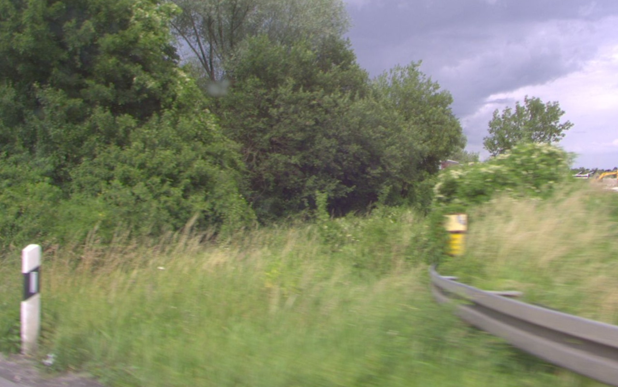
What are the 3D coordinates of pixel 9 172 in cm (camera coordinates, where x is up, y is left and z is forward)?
(46, 689, 1133)

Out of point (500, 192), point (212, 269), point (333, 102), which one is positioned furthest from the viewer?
point (333, 102)

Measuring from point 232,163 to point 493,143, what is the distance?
32.3 m

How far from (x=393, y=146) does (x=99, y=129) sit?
1318 centimetres

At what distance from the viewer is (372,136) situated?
18.9 metres

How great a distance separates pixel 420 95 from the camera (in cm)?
3036

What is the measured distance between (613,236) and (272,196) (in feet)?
50.4

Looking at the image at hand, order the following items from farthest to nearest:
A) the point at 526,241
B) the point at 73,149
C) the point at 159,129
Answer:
1. the point at 159,129
2. the point at 73,149
3. the point at 526,241

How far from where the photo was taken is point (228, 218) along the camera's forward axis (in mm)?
11661

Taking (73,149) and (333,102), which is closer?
(73,149)

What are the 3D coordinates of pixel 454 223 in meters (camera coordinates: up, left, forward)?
(-0.40, -2.05, 6.58)

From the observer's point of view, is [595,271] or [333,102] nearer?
[595,271]

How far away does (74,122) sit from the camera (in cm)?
1259

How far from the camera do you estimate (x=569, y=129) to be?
40328 mm

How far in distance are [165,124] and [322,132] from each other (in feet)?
27.4

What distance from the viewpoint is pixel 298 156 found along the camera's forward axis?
60.6 ft

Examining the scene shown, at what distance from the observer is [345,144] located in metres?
20.0

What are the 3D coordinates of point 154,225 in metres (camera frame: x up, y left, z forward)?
(-0.64, 3.20, 10.08)

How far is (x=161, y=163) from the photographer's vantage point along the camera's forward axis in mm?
11597

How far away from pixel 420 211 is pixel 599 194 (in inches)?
699

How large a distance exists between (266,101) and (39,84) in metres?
8.64

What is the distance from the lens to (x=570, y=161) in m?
8.99

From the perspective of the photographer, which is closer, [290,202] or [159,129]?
[159,129]
